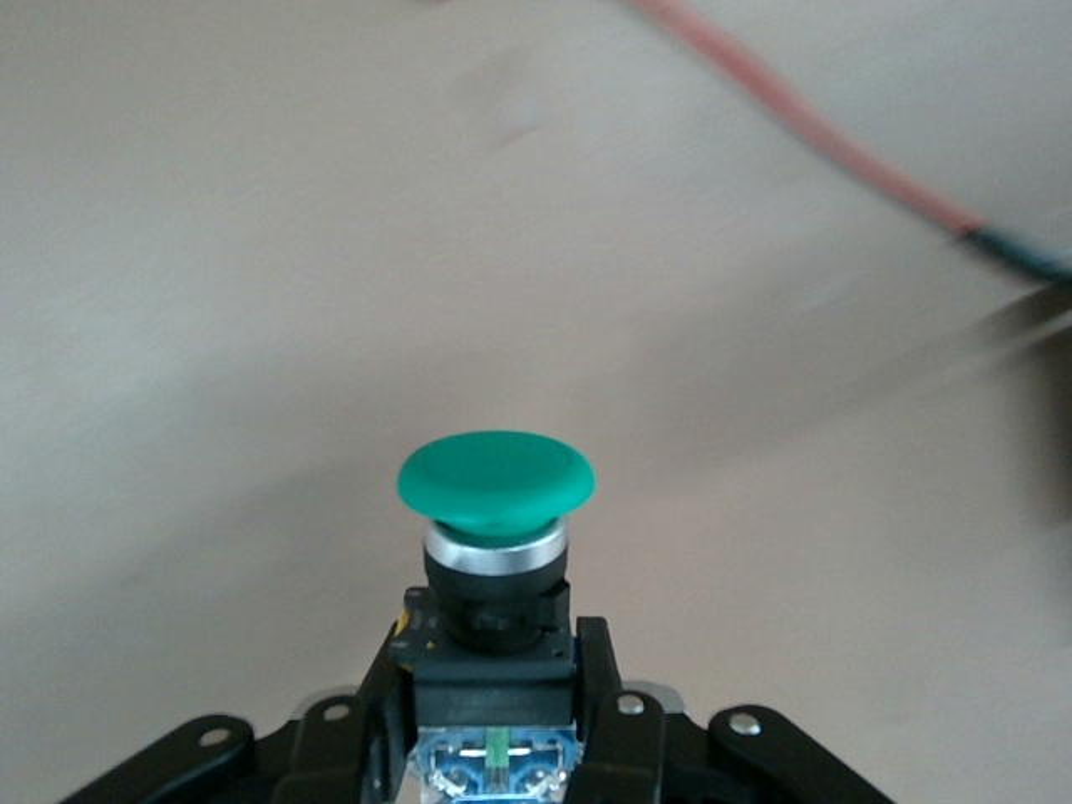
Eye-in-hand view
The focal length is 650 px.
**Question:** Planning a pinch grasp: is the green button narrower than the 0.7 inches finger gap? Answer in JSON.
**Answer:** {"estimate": false}

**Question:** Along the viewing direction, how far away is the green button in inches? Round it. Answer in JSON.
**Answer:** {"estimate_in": 5}

